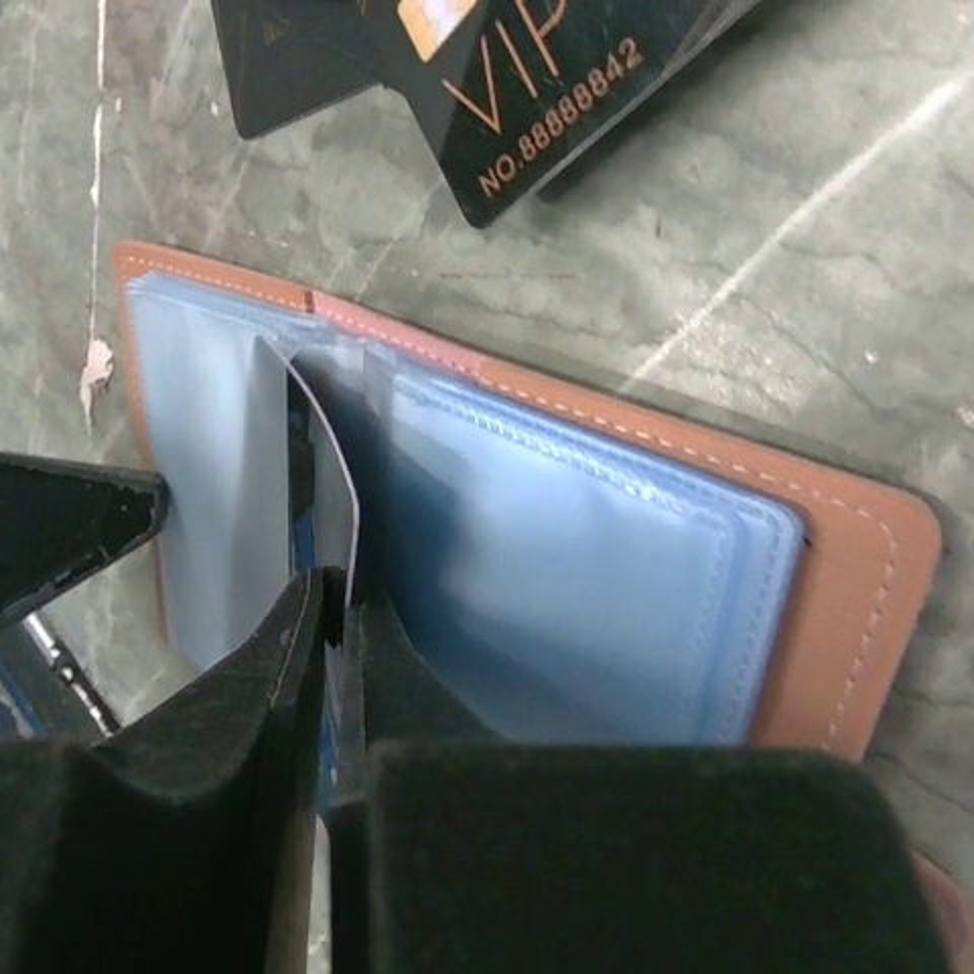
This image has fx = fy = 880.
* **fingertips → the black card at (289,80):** 0.084 metres
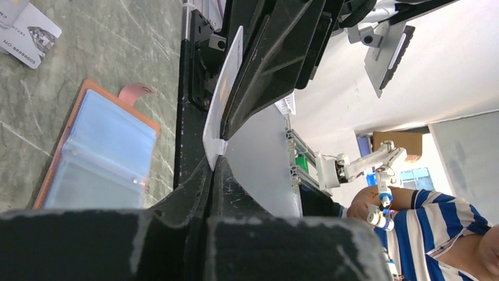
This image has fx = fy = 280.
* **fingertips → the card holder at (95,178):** 0.158 metres
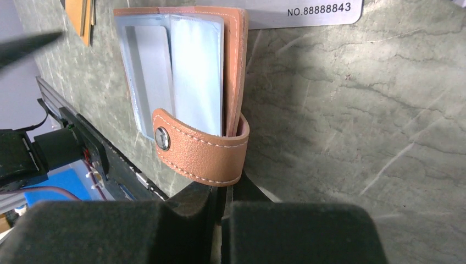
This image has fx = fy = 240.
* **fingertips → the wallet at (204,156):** 0.062 metres
